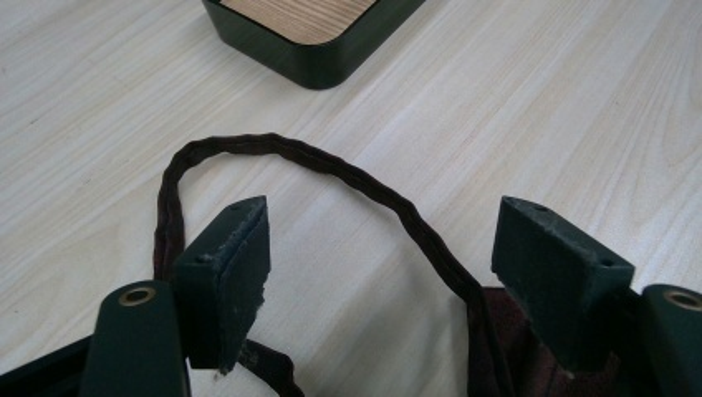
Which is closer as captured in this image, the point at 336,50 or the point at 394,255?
the point at 394,255

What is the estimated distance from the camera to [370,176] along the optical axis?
16.9 centimetres

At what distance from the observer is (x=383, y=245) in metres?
0.157

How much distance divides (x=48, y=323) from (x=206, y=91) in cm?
13.1

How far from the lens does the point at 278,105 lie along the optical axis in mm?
194

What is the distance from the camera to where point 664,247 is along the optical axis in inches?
5.97

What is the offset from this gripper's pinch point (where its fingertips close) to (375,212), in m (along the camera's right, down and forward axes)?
(0.001, -0.001, 0.051)

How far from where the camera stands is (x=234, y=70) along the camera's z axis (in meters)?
0.207

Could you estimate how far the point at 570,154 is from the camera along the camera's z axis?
6.85 inches

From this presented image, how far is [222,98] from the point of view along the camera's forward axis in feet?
0.651

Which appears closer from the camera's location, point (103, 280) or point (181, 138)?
point (103, 280)

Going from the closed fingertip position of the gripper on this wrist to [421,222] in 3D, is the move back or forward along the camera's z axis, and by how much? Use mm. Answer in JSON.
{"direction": "forward", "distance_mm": 44}

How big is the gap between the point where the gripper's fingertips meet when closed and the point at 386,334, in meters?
0.054

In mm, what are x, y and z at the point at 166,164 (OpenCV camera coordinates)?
(-93, -17, 180)

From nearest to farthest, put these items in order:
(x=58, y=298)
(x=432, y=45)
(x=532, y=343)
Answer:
(x=532, y=343), (x=58, y=298), (x=432, y=45)

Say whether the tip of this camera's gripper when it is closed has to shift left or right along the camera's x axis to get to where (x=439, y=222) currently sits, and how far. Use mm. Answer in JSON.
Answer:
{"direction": "right", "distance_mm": 30}

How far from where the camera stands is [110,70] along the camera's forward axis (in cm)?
21.2

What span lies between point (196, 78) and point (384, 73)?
0.108 m

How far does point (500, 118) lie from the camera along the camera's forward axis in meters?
0.185

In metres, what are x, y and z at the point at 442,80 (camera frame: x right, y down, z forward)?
(0.051, -0.066, 0.198)

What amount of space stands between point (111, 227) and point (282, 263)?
0.274 feet

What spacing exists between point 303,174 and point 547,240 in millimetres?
117

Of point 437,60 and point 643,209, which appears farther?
point 437,60

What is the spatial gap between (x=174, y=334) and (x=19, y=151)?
203mm

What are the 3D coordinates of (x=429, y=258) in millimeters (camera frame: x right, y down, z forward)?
(33, 26, 153)

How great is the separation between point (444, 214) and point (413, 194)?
1.7 cm

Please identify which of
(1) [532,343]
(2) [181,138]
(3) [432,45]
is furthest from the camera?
(3) [432,45]
